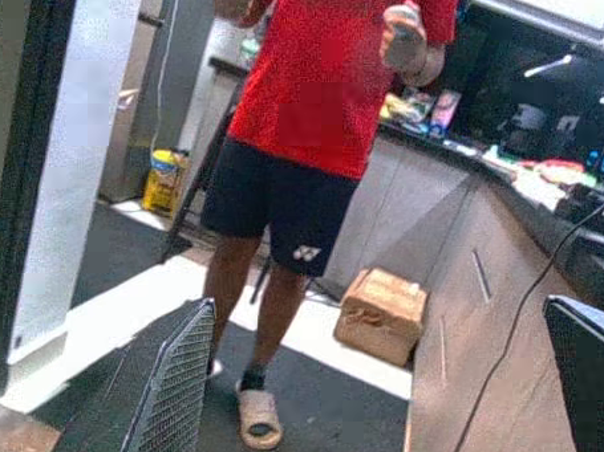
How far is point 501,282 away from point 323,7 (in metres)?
0.685

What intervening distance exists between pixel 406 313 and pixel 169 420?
178.9 cm

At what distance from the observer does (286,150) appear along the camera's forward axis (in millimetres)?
1163

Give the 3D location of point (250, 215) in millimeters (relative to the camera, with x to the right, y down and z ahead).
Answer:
(-118, -22, 1246)

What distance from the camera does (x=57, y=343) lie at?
4.218 ft

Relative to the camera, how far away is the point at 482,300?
124.0 cm

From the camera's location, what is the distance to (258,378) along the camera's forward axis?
4.551 ft

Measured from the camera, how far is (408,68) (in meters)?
1.010

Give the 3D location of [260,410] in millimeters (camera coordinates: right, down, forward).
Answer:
(-101, 456, 1311)

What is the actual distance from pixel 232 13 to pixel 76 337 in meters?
0.899

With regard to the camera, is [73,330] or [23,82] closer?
[23,82]

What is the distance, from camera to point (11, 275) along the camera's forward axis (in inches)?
41.69

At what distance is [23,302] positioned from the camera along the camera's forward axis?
1125mm

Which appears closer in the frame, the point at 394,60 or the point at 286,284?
the point at 394,60

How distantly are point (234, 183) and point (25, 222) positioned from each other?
42.6cm

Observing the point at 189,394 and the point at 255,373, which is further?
the point at 255,373

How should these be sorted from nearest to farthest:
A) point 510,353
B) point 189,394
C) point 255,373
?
point 189,394 < point 510,353 < point 255,373

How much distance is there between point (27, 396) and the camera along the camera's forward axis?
1174mm

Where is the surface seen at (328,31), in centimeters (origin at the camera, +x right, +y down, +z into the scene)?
(5.4, -39.1, 109.6)

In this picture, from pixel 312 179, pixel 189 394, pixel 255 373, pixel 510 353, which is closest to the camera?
pixel 189 394

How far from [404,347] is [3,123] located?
1335 mm

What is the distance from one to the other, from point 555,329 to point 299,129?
1.069 m

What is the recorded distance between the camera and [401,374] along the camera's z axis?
1779 mm
